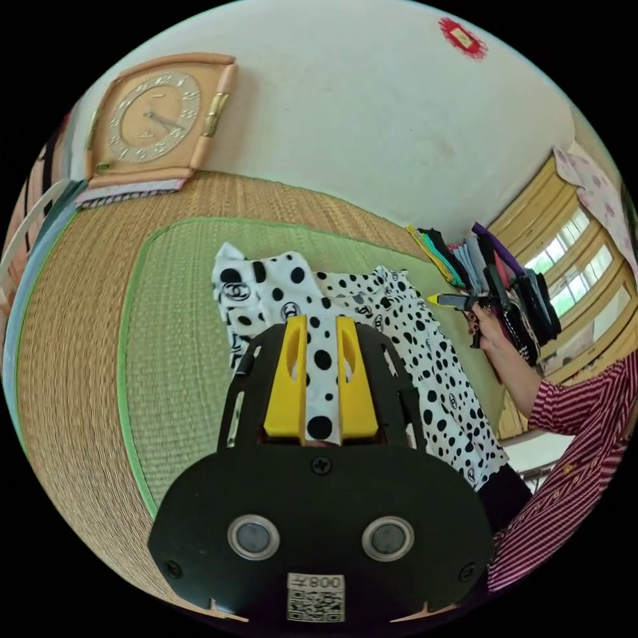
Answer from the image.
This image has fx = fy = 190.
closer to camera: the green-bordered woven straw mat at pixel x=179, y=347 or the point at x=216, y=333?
I'd say the green-bordered woven straw mat at pixel x=179, y=347.

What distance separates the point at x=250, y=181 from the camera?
Roughly 45.8 centimetres from the viewpoint.

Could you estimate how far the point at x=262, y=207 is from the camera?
I'd estimate 41.0 centimetres.

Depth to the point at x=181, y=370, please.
Estimated at 17.8 centimetres.

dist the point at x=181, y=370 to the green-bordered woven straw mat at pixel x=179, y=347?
Estimated: 3.0 centimetres.

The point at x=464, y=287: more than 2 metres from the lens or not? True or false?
false

